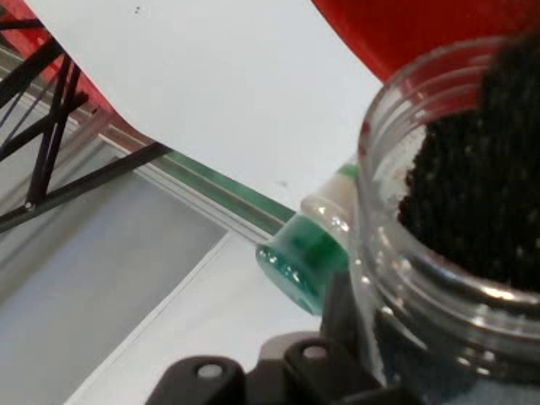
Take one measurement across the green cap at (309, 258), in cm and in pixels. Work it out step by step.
Real size ~ 3.0 cm
Edges: (280, 289), (331, 237)
Apparent size = sqrt((331 - 280)**2 + (289 - 237)**2) = 73 px
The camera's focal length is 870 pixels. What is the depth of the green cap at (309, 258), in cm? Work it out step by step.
Distance = focal length * real size / apparent size = 870 * 3.0 / 73 = 35.8 cm
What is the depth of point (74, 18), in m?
0.716
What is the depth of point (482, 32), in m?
0.245
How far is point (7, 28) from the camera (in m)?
0.964
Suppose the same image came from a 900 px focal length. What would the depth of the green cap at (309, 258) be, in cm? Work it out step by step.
Distance = focal length * real size / apparent size = 900 * 3.0 / 73 = 37.0 cm
